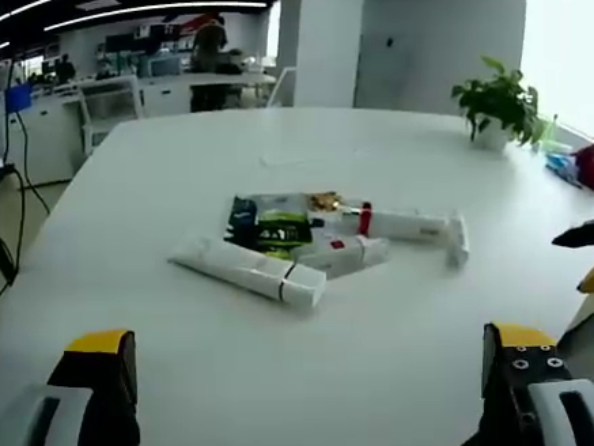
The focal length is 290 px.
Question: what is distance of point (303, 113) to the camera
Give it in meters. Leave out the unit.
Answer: 1.050

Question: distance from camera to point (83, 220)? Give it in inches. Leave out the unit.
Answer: 14.7

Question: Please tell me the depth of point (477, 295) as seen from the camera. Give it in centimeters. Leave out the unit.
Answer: 29.4

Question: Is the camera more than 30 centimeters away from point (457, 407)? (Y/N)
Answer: N

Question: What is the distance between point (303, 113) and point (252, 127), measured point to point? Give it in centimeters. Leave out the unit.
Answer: 29.1

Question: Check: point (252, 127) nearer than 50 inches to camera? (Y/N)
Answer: Y

